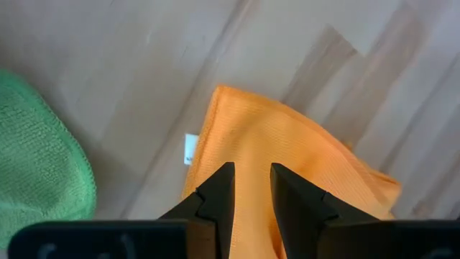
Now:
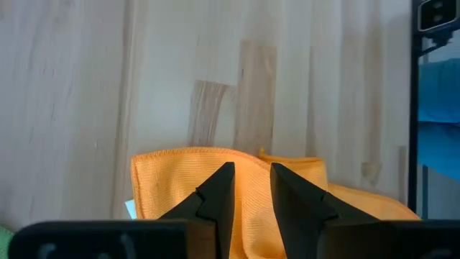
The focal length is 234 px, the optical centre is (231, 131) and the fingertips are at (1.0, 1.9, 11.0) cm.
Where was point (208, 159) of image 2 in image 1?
[294, 128]
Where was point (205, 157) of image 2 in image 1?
[292, 124]
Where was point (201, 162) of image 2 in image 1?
[286, 128]
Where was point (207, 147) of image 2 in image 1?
[299, 113]
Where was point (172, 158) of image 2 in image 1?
[260, 109]
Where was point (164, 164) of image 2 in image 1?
[249, 111]
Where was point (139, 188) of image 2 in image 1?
[211, 127]
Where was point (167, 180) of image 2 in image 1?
[243, 132]
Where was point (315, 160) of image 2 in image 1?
[394, 182]
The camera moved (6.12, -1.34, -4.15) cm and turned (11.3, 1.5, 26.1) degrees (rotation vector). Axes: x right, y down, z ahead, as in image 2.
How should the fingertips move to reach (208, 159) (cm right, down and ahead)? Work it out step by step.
In image 1: (294, 128)
Lens distortion: small
Corrected for the turn = (294, 128) rotated by (-11.3, -1.5, -26.1) degrees = (291, 147)
Parallax in x = 291 - 208 = 83 px
Pixels from centre = 291 - 231 = 60 px
Depth = (focal length * move right - pixels from centre * move ahead) / parallax = (234 * 6.12 - 60 * (-4.15)) / 83 = (1432.08 - (-249)) / 83 = 1681.08 / 83 = 20.3 cm
Right of the camera = (x - centre x) * depth / focal length = (208 - 231) * 20.3 / 234 = -2.0 cm
Down from the camera = (y - centre y) * depth / focal length = (159 - 131) * 20.3 / 234 = 2.4 cm
Offset = (right, down, depth) - fingertips = (-2.0, 2.4, 20.3) - (1.0, 1.9, 11.0) = (-3.0, 0.5, 9.3) cm
Between the fingers? no
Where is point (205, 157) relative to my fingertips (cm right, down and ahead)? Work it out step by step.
In image 1: (292, 124)
Lens distortion: small
Corrected for the turn = (292, 124) rotated by (-11.3, -1.5, -26.1) degrees = (287, 144)
Parallax in x = 287 - 205 = 82 px
Pixels from centre = 287 - 231 = 56 px
Depth = (focal length * move right - pixels from centre * move ahead) / parallax = (234 * 6.12 - 56 * (-4.15)) / 82 = (1432.08 - (-232.4)) / 82 = 1664.48 / 82 = 20.3 cm
Right of the camera = (x - centre x) * depth / focal length = (205 - 231) * 20.3 / 234 = -2.3 cm
Down from the camera = (y - centre y) * depth / focal length = (157 - 131) * 20.3 / 234 = 2.3 cm
Offset = (right, down, depth) - fingertips = (-2.3, 2.3, 20.3) - (1.0, 1.9, 11.0) = (-3.3, 0.4, 9.3) cm
Between the fingers? no
